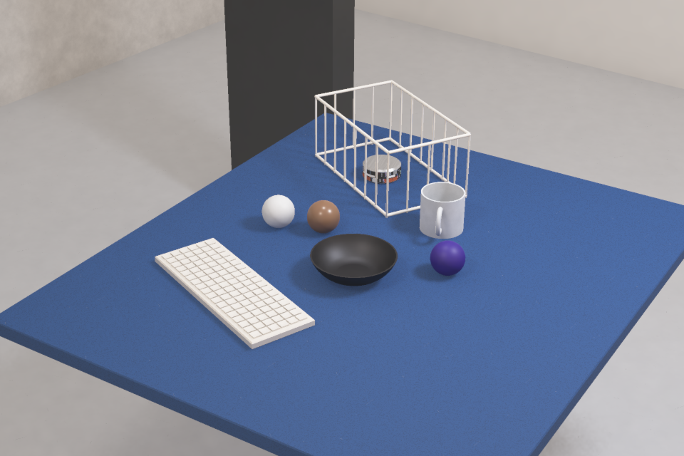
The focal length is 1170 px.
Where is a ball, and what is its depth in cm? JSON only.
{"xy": [323, 216], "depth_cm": 232.0}
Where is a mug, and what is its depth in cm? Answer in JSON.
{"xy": [442, 210], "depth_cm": 230.0}
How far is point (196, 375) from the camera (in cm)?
194.0
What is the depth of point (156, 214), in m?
3.982
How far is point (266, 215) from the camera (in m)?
2.349
